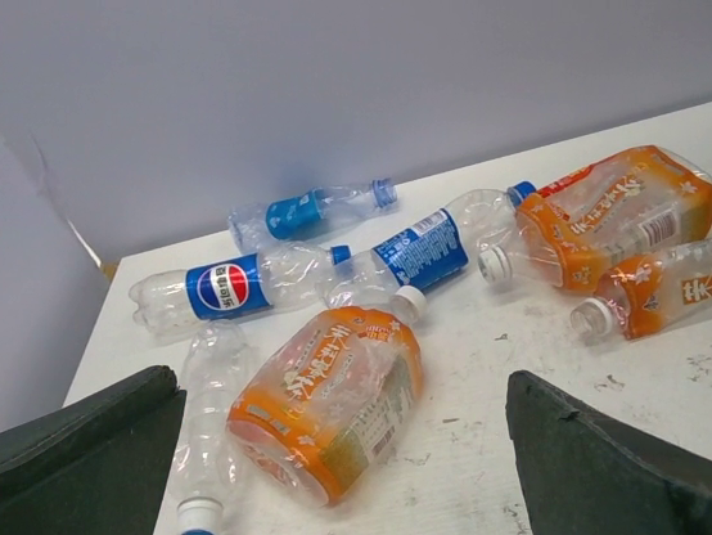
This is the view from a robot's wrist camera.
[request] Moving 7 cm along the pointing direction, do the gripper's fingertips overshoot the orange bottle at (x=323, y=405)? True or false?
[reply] False.
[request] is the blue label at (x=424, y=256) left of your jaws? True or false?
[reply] False.
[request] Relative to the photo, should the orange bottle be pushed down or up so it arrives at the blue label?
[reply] Up.
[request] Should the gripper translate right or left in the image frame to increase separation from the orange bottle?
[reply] Right.
